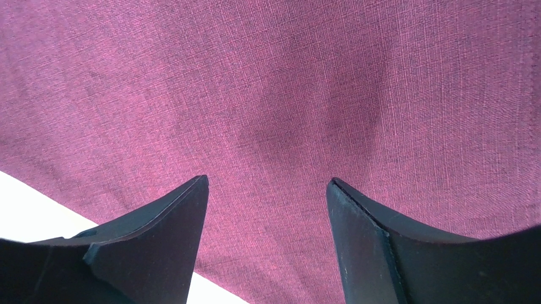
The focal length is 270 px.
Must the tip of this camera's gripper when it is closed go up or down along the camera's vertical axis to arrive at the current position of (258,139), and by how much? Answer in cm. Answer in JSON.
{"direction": "up", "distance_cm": 2.4}

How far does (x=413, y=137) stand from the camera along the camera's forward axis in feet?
0.513

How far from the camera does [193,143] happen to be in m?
0.185

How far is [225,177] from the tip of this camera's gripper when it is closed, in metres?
0.052

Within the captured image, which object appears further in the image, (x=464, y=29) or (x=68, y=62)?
(x=68, y=62)

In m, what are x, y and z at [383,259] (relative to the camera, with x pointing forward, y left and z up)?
(0.074, -0.032, -0.030)

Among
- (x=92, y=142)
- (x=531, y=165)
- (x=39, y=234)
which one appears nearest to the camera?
(x=531, y=165)

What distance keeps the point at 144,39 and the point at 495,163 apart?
0.216 meters

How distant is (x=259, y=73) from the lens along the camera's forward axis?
158 millimetres

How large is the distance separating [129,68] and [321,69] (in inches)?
4.67

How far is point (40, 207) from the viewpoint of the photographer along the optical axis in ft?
0.811

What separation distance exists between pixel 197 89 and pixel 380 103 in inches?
4.28

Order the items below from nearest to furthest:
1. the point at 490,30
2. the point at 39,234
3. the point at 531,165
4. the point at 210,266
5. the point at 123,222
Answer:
the point at 123,222
the point at 490,30
the point at 531,165
the point at 210,266
the point at 39,234

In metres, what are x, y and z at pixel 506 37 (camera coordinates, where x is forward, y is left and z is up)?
(0.128, -0.113, 0.054)

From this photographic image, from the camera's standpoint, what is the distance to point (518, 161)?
0.151m

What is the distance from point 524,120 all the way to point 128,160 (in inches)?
9.71

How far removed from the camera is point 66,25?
0.166m

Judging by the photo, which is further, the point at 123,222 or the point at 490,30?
the point at 490,30

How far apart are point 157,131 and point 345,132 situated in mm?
125

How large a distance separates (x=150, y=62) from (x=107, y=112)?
52 millimetres

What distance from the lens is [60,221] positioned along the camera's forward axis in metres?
0.250

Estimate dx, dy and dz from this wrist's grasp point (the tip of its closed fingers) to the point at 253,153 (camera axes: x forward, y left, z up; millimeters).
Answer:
(30, 8, 15)

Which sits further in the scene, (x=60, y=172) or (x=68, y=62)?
(x=60, y=172)

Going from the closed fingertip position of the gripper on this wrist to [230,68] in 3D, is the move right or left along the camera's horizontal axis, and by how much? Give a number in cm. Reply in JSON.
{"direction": "left", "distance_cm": 2.1}

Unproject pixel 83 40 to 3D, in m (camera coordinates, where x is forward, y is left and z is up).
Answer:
(0.168, 0.114, 0.069)

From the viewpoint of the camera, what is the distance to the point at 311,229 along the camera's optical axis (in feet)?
0.653

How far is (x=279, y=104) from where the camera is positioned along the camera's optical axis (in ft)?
0.532
